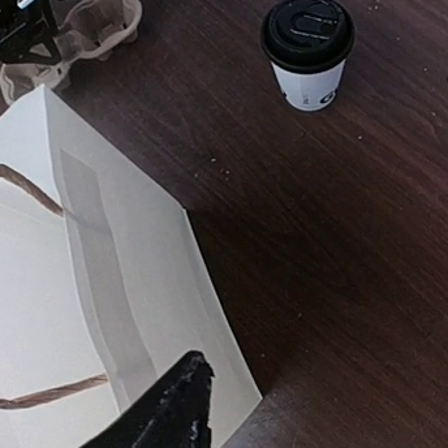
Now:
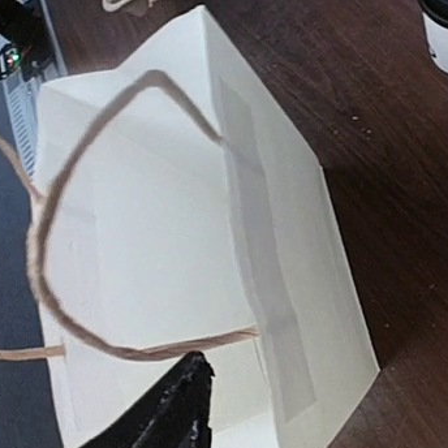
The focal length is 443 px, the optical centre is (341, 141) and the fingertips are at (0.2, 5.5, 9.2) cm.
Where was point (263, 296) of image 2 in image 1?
[113, 346]
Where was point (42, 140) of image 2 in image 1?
out of view
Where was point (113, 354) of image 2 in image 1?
out of view
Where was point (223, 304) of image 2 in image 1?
[77, 355]
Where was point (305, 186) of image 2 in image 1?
[163, 234]
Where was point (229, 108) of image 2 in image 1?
[73, 179]
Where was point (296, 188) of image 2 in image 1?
[152, 238]
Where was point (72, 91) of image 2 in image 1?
out of view
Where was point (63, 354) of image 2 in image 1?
out of view
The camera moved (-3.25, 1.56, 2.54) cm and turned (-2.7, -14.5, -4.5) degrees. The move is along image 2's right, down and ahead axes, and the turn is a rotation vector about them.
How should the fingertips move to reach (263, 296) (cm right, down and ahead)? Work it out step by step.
Match in image 1: (113, 346)
Lens distortion: too large to triangulate
Depth ~ 16.4 cm
Right of the camera ~ -3.0 cm
Down from the camera ~ 6.0 cm
From the fingertips = (right, down, depth) - fingertips = (-3.0, 6.0, 16.4) - (0.2, 5.5, 9.2) = (-3.2, 0.5, 7.2) cm
Between the fingers? no
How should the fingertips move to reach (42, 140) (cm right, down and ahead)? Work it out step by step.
Match in image 1: out of view, so can't triangulate
Depth ~ 19.5 cm
Right of the camera ~ -15.6 cm
Down from the camera ~ -0.1 cm
From the fingertips = (right, down, depth) - fingertips = (-15.6, -0.1, 19.5) - (0.2, 5.5, 9.2) = (-15.8, -5.6, 10.3) cm
Between the fingers? no
